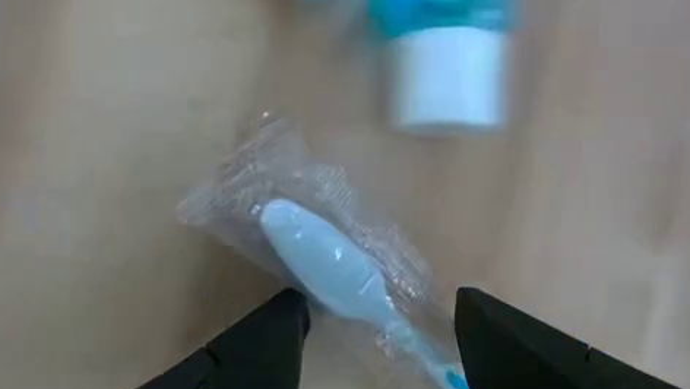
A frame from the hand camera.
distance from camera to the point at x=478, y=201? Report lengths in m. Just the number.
0.108

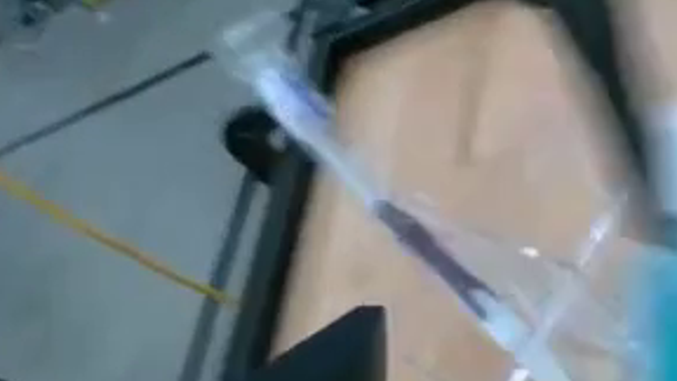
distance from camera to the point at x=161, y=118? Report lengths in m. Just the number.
2.981

